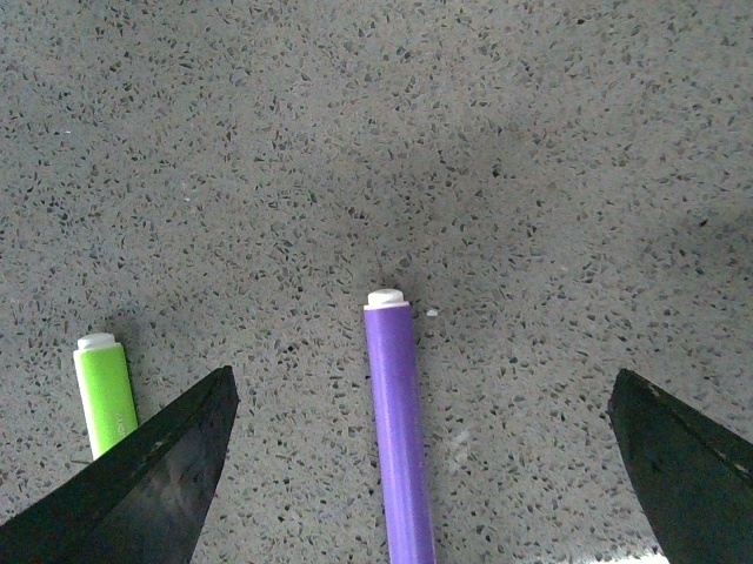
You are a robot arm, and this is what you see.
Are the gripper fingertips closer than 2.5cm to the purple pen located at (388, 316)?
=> no
